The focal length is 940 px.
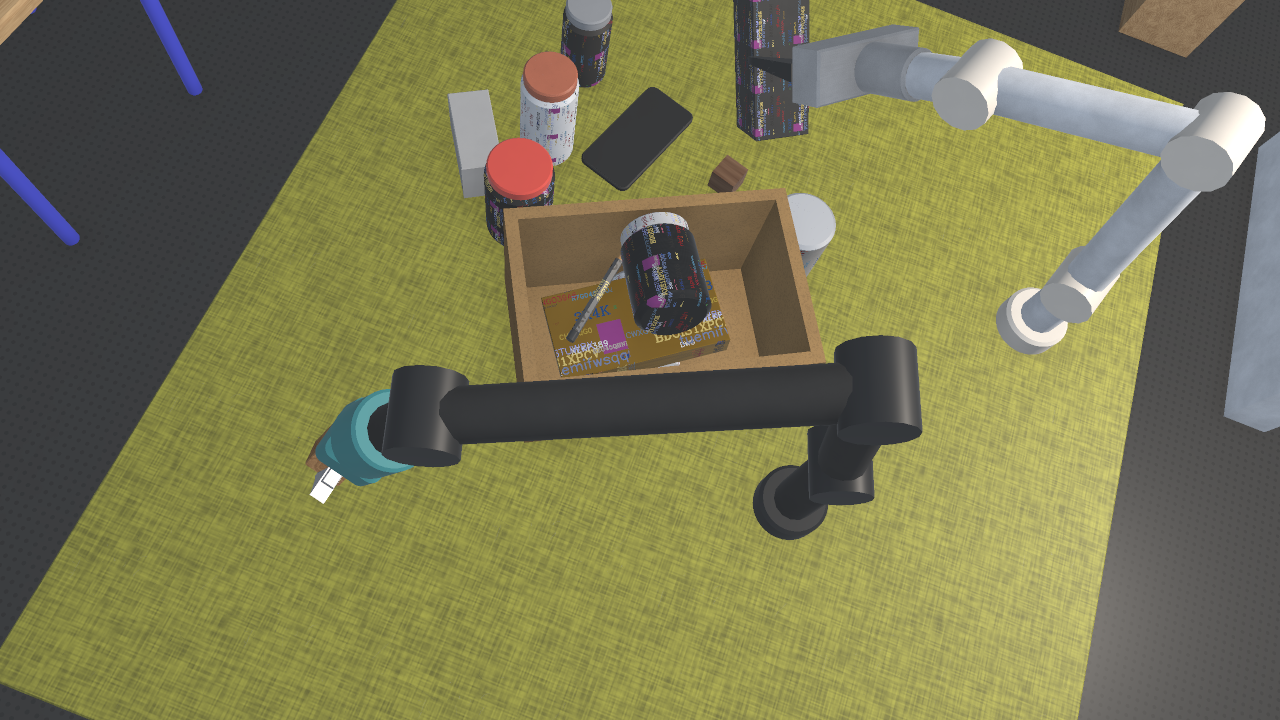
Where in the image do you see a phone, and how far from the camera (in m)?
(636, 138), 1.193 m

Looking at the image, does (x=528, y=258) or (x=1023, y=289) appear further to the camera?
(x=1023, y=289)

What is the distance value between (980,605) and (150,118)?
5.639 ft

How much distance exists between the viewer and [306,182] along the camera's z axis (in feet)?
3.685

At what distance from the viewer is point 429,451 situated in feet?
2.304

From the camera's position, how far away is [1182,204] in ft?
2.887

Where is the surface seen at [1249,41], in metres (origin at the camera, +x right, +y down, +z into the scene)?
(1.474, -0.770, 2.271)

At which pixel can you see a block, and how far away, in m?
[727,176], 1.162 m

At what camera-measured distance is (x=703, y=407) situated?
68.1cm

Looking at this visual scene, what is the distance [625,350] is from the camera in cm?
98.8

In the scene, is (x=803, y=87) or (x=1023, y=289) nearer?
(x=803, y=87)

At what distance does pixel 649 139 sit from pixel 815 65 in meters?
0.278

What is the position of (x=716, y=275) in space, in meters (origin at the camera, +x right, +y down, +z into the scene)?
(0.093, -0.103, 1.145)

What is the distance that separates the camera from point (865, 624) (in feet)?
3.353

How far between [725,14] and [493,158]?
46.6cm

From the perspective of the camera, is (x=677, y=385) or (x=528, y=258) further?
(x=528, y=258)

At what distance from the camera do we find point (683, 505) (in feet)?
3.422

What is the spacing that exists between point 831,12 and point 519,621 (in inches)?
36.20

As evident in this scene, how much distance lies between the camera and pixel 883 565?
104.8 cm
